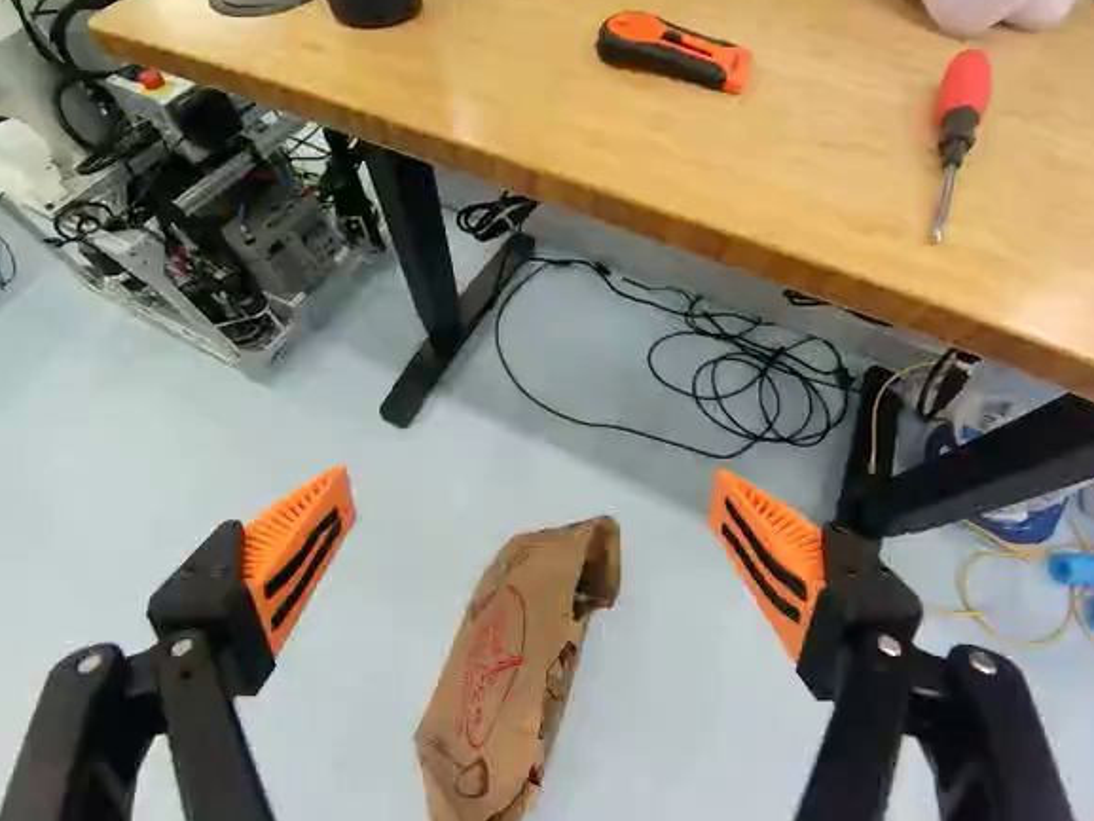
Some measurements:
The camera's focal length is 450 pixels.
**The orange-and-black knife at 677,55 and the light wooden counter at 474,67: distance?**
approximately 13.3 cm

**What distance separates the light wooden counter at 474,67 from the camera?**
approximately 30.0 cm

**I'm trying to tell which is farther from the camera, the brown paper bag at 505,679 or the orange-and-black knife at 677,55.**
the brown paper bag

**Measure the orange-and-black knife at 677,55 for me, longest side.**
approximately 10.3 cm

